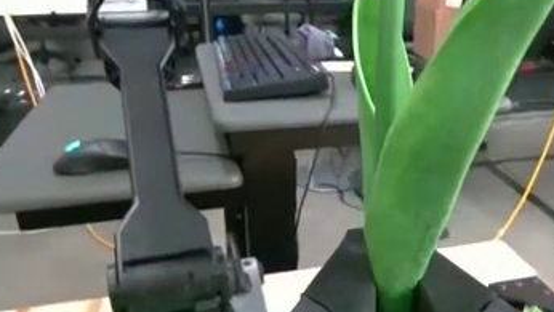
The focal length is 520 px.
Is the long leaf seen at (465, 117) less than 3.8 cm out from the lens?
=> No.
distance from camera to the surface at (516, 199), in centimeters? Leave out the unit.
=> 254.5
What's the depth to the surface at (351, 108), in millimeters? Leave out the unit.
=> 771
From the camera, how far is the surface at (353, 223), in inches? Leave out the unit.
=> 94.7
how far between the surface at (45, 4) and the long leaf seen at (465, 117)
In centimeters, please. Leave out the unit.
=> 301.9
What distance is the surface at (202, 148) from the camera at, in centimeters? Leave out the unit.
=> 80.8
